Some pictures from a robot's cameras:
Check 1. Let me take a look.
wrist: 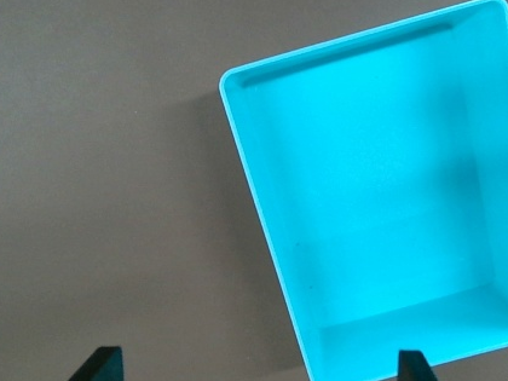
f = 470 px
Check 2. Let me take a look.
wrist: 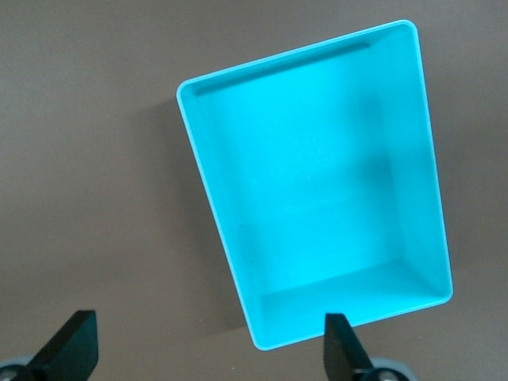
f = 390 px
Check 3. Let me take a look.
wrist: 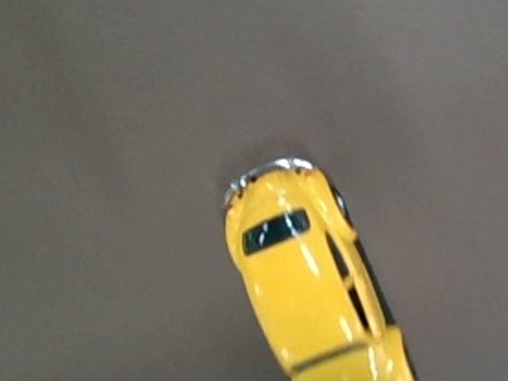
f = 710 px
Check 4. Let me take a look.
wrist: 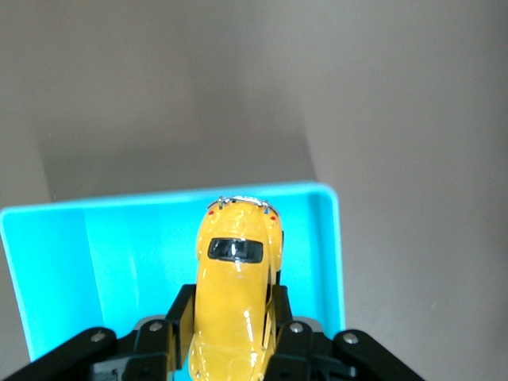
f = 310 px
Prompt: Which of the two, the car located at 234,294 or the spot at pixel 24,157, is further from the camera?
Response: spot at pixel 24,157

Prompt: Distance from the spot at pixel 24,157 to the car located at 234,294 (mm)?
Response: 361

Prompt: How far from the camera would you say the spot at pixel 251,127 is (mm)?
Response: 328

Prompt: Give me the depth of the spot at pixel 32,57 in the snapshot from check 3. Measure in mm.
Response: 289

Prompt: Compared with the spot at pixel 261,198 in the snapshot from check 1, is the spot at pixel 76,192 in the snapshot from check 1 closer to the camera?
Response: No.

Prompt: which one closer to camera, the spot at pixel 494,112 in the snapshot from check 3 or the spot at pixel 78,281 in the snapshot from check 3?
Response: spot at pixel 494,112 in the snapshot from check 3

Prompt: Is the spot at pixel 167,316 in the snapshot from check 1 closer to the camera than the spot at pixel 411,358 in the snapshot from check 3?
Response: No.

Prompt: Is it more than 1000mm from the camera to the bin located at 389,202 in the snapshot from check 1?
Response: No.

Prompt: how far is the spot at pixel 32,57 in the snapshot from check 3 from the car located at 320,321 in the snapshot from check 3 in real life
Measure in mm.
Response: 148

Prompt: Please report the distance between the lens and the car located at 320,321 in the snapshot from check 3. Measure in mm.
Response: 252

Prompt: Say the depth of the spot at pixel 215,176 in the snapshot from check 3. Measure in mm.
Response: 277

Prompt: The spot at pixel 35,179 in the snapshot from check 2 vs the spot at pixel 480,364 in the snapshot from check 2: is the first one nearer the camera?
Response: Yes.

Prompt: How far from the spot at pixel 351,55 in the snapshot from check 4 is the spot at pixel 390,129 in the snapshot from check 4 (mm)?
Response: 84

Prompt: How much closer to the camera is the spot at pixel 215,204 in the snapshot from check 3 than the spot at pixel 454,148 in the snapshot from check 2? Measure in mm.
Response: 214

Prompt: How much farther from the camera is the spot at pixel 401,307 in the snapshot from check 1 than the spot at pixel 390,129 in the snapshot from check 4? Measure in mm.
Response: 197

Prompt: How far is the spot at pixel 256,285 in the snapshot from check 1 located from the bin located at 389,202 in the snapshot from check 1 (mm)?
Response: 169

